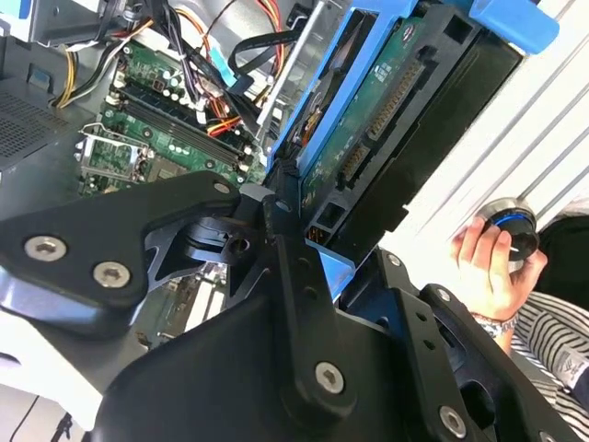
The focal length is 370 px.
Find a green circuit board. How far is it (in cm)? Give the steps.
Position in the image: (398, 50)
Edge pixels: (302, 208), (417, 17)
Size in pixels = √((417 − 302)² + (208 − 17)²) = 223 px
Real size ≈ 6.8 cm
Depth = focal length × real size / size in pixels = 370 × 6.8 / 223 = 11.3 cm
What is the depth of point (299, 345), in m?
0.07
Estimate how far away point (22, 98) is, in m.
0.36
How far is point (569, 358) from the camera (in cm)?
61.6
